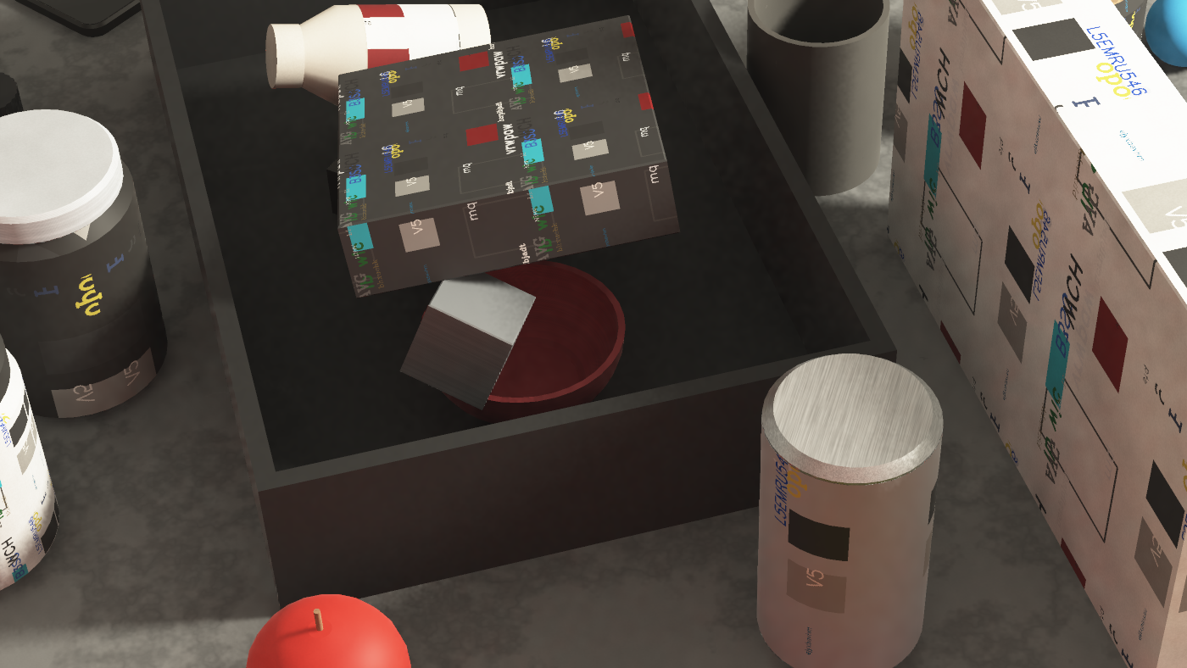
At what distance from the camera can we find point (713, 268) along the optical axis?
1.09 metres

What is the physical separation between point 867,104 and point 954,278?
0.12m

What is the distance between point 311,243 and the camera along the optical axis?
111.6 centimetres

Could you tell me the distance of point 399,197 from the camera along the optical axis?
0.97 meters

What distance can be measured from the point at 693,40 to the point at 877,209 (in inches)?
4.75

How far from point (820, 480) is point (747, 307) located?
241 mm

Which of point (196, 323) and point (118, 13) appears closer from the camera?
point (196, 323)

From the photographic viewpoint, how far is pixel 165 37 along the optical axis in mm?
1116

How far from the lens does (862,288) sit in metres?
0.98

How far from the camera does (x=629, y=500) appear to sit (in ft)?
3.17

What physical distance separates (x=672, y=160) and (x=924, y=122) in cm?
16.4

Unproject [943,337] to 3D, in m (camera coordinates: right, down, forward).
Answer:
(0.157, 0.002, 1.061)

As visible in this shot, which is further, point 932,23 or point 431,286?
point 431,286

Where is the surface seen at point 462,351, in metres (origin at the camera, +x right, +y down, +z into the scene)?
(-0.053, 0.007, 0.965)

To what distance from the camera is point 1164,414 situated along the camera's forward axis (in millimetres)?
837

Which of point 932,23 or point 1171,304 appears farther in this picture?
point 932,23

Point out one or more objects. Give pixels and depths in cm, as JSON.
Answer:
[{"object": "box", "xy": [498, 158], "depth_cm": 98.0}, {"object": "bottle", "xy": [366, 41], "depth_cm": 109.9}]

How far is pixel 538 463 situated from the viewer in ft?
3.07
